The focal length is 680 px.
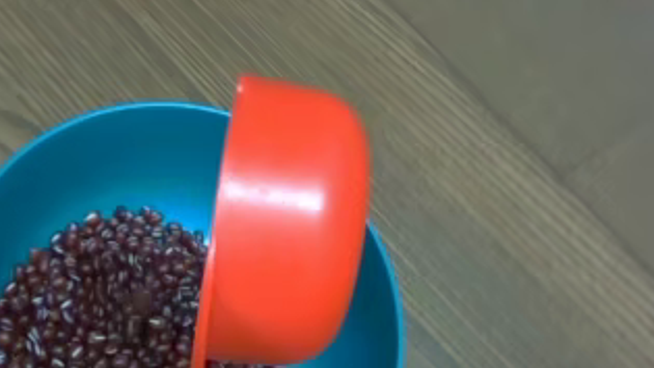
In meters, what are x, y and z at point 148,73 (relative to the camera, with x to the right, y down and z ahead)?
(-0.105, -0.065, 0.391)

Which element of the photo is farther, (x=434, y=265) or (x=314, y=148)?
(x=434, y=265)

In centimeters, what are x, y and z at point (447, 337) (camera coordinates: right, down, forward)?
(6.6, 8.7, 39.0)

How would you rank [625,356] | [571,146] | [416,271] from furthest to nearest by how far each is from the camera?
[571,146] > [625,356] > [416,271]

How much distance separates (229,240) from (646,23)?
13.71 inches

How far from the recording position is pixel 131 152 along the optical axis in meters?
0.277

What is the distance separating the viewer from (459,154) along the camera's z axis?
0.455 m

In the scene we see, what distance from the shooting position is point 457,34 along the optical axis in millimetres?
475

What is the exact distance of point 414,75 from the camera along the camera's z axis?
471 millimetres

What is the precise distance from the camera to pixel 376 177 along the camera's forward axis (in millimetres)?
421

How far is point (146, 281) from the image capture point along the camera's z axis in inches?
10.97

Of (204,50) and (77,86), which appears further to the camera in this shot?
(204,50)

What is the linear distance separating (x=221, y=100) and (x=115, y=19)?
0.264 ft

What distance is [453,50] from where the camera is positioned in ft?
1.583

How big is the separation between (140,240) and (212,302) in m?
0.178

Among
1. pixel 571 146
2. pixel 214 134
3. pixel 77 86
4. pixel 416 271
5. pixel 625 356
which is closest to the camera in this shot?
pixel 214 134

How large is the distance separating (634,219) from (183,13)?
31.4 cm

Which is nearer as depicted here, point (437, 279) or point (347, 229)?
point (347, 229)

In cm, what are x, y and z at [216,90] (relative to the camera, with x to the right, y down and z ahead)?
(-6.6, -5.6, 40.4)

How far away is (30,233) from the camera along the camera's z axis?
0.869 ft

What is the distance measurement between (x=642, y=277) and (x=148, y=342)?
0.342 meters

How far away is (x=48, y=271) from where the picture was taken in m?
0.264

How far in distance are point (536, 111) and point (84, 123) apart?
315 mm
